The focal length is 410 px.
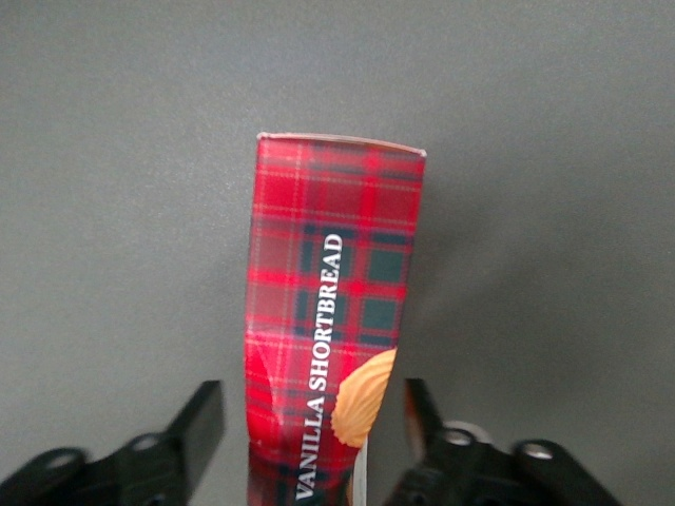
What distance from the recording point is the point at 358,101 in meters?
0.19

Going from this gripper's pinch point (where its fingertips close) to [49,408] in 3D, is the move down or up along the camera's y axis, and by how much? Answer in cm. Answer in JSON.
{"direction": "down", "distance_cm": 2.7}

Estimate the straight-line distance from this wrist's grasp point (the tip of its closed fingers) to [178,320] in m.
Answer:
0.09

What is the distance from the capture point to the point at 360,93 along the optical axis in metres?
0.19

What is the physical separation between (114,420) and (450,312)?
0.18 meters

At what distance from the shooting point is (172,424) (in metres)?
0.12

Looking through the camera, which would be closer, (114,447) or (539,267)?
(539,267)

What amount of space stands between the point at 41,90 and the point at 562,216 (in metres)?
0.25

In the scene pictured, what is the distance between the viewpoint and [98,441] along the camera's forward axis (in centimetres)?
21.9

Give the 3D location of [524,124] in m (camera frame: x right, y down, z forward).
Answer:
(0.085, -0.062, 0.187)

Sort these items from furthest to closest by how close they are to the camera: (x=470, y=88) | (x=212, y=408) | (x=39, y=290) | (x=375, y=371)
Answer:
(x=39, y=290) > (x=470, y=88) > (x=212, y=408) > (x=375, y=371)

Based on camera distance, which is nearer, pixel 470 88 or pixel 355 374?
pixel 355 374

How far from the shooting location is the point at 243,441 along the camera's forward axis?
0.22 metres

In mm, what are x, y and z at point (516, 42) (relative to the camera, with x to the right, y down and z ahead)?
(79, -97, 182)

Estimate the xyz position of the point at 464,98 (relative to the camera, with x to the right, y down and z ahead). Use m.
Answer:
(0.057, -0.073, 0.186)

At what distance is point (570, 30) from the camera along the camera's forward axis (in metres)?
0.18

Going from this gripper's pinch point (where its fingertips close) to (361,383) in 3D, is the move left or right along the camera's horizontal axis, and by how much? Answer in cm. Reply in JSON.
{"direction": "right", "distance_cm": 1.8}

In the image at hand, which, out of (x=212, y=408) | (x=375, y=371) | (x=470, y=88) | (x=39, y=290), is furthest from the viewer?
(x=39, y=290)

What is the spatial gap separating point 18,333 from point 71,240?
58 millimetres

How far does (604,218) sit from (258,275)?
171 millimetres

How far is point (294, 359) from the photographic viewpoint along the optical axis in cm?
11.3

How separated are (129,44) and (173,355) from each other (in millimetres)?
151

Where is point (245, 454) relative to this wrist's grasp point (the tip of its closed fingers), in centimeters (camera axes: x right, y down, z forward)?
(-3.9, 5.3, 5.4)

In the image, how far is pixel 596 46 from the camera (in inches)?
7.14

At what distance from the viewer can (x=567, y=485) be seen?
0.09 metres

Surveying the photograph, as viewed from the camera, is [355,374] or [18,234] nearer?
[355,374]

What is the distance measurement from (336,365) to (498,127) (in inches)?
5.44
